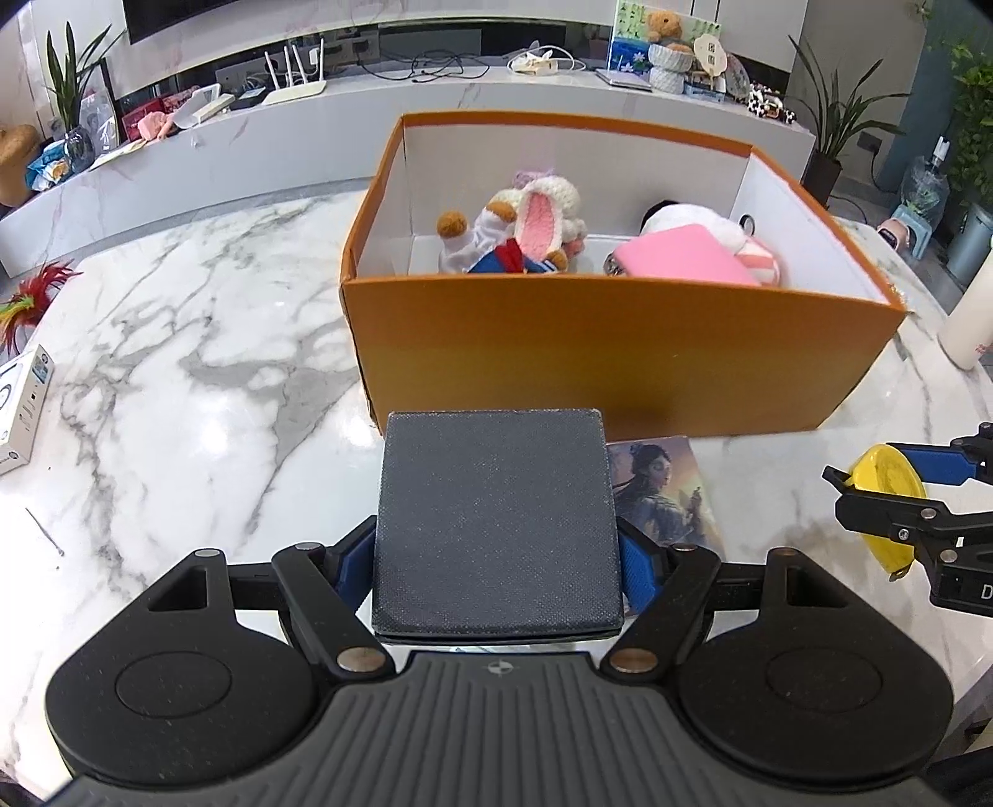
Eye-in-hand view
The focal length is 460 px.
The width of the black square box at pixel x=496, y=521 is 61 mm.
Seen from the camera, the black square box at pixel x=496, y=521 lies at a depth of 113 mm.
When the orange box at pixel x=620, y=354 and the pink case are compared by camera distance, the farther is the pink case.
